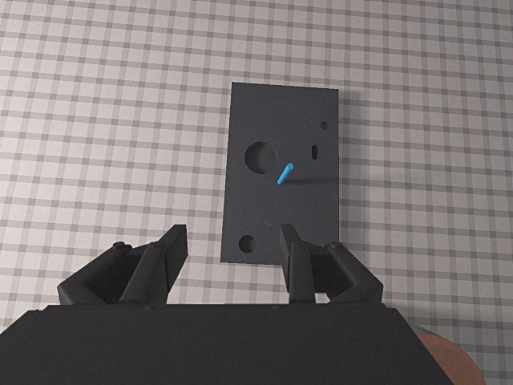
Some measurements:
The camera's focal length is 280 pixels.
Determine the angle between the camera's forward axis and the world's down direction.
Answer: 10°
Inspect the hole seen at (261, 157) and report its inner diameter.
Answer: 3.3 centimeters
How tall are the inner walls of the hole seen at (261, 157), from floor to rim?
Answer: 0.8 centimeters
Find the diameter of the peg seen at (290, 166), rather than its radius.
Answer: 0.5 centimeters
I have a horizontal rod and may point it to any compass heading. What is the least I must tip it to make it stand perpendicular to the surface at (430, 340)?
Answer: 46°
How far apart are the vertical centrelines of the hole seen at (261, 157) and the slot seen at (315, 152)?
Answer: 5.5 centimeters
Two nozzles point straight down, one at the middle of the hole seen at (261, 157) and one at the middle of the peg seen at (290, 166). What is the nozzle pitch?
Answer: 3.1 centimeters
